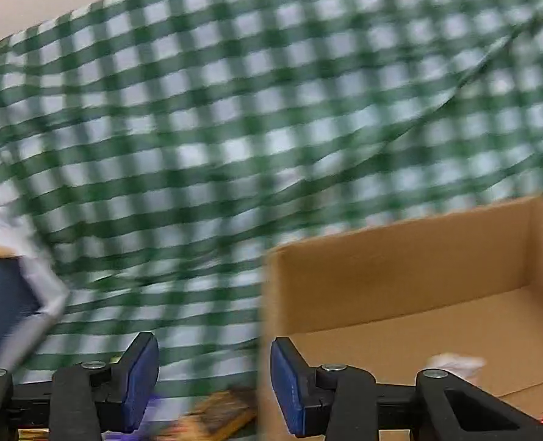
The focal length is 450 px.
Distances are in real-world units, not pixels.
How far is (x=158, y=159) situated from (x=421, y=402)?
573 millimetres

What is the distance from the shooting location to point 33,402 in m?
0.079

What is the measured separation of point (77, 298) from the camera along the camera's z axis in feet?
2.050

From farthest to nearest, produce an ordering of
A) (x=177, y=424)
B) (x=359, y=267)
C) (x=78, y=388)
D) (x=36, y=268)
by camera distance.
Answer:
(x=36, y=268) → (x=359, y=267) → (x=177, y=424) → (x=78, y=388)

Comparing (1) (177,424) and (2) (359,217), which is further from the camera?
(2) (359,217)

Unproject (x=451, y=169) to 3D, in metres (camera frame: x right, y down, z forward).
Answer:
(0.268, -0.077, 0.639)

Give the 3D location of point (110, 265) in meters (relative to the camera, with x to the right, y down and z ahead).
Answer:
(-0.249, 0.068, 0.674)

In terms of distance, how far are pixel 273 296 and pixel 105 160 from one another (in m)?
0.385

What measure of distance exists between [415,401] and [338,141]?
0.559 meters

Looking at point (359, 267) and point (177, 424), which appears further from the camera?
point (359, 267)

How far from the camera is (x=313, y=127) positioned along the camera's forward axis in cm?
63.5

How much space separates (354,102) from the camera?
63.3 cm

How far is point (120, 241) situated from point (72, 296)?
4.43 inches

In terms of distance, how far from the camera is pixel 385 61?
2.046 feet

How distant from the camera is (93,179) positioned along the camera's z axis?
0.626 m

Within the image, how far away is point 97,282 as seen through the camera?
65.8cm

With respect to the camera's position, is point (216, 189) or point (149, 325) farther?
point (216, 189)

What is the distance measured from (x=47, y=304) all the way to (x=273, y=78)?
44.1 cm

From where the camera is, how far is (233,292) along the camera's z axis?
0.592 meters

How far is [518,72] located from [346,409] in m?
0.711

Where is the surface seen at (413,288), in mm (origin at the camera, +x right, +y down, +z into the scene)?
(142, 65, 434)

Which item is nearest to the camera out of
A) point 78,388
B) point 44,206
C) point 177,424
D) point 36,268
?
point 78,388

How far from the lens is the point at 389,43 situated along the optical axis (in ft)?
2.035
